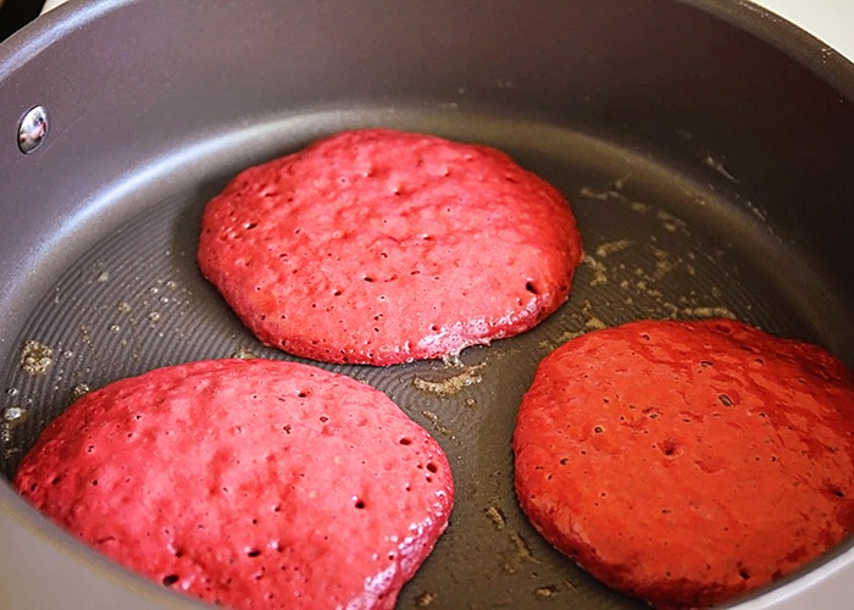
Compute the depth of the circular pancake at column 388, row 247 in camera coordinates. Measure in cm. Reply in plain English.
Somewhere near 40.8 centimeters.
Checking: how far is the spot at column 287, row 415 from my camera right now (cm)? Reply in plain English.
Looks like 36.6 centimeters.
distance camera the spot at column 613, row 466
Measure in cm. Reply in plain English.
About 36.2 centimeters.
